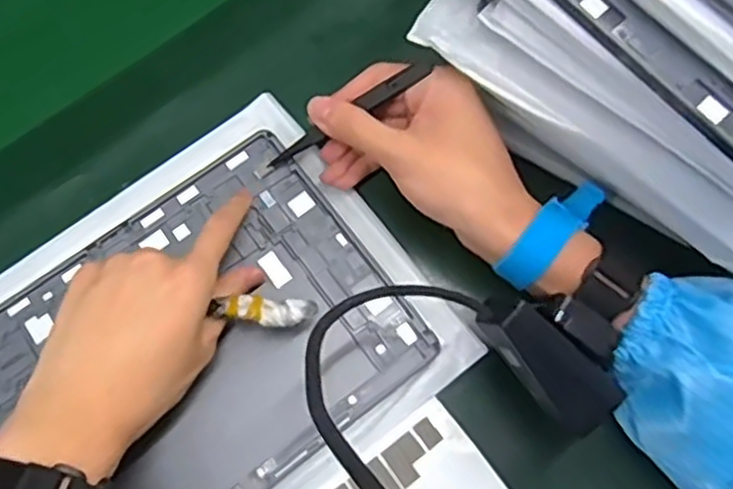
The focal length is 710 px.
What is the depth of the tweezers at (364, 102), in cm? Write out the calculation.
Opposite edges: (268, 167), (432, 63)
Actual span across the view ≈ 11.2 cm
Apparent span = √((432 − 268)² + (167 − 63)²) = 194 px
Depth = focal length × actual span ÷ apparent span = 710 × 11.2 ÷ 194 = 41.0 cm
